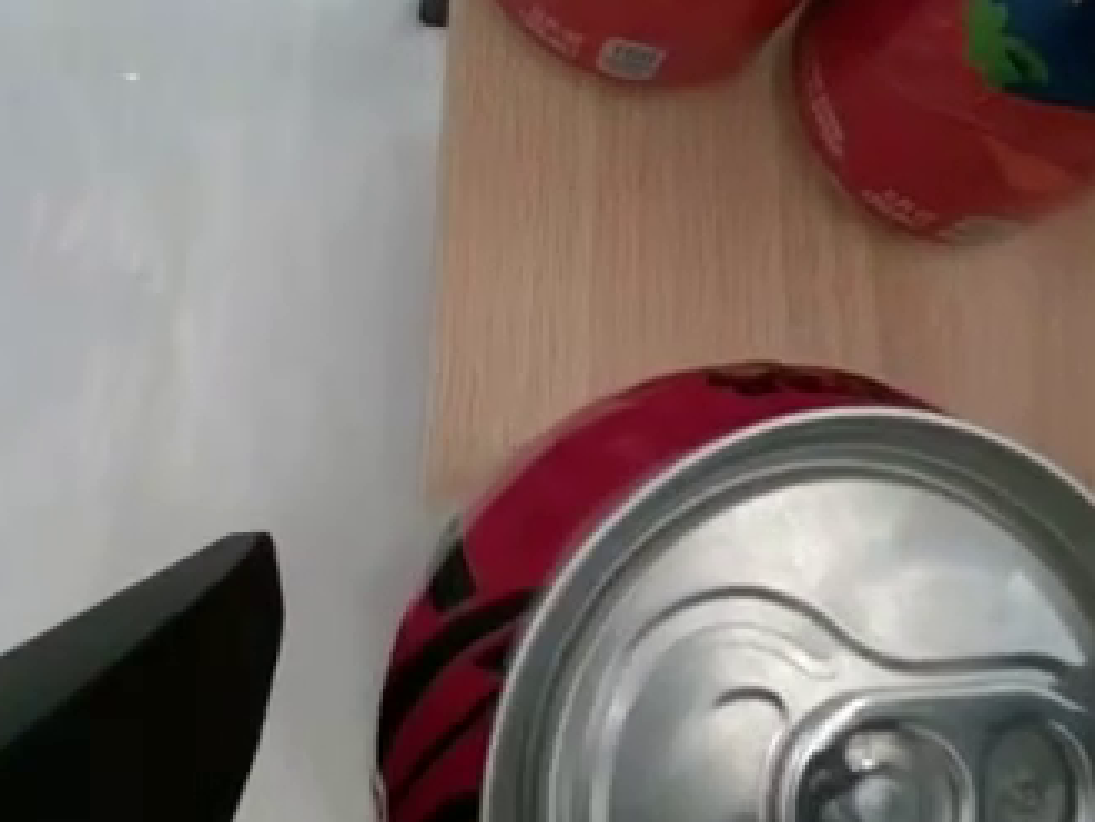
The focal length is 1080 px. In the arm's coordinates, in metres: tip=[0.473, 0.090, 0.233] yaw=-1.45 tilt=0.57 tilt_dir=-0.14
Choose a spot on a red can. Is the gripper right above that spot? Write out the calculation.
Red can: at (840, 697)
Going straight down, the gripper lands at: (676, 597)
Error right in the picture ≈ 0.001 m
Error up in the picture ≈ -0.007 m
Picture right, in the arm's axes = (cos(yaw), sin(yaw)) = (cos(-1.45), sin(-1.45)) = (0.121, -0.993)
Picture up, in the arm's axes = (-sin(yaw), cos(yaw)) = (0.993, 0.121)
Move = error right * picture right + error up * picture up = 0.001 * (0.121, -0.993) + (-0.007) * (0.993, 0.121) = (-0.007, -0.002) m
Goal = tip + move = (0.473, 0.090) + (-0.007, -0.002) = (0.466, 0.088) m
Length of the move = sqrt((-0.007)^2 + (-0.002)^2) = 0.007 m
Lined up (within 0.02 m)? 0.007 < 0.02, so yes
